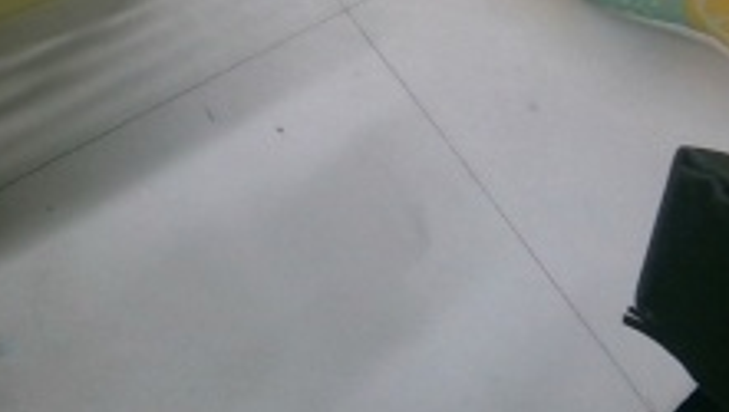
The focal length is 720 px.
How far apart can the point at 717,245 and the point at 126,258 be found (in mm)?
89

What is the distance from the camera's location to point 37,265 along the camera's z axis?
0.115 meters

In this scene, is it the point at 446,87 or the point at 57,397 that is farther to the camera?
the point at 446,87

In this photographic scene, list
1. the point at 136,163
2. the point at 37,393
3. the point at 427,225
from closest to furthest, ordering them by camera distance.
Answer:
1. the point at 37,393
2. the point at 136,163
3. the point at 427,225

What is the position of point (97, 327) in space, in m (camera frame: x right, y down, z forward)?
(-0.046, 0.021, 0.116)

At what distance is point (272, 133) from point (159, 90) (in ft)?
0.078

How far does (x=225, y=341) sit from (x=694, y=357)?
72 millimetres

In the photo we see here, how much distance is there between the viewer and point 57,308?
114 mm

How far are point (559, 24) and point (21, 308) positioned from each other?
5.59 inches

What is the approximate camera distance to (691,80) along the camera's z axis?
0.652 ft

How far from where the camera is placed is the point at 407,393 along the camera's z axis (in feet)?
0.445

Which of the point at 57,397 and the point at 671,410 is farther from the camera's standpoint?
the point at 671,410

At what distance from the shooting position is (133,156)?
0.130 m

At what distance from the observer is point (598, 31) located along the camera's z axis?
192 millimetres

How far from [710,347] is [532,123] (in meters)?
0.094

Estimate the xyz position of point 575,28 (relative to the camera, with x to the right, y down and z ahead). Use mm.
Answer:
(51, -44, 189)

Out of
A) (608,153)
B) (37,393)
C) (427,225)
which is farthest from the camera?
(608,153)

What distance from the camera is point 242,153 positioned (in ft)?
0.458

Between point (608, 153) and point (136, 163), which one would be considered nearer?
point (136, 163)

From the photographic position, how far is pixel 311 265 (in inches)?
5.39

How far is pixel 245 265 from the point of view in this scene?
13.1 centimetres

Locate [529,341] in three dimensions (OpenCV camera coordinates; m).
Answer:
(0.032, 0.027, 0.151)

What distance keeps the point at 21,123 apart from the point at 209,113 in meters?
0.036
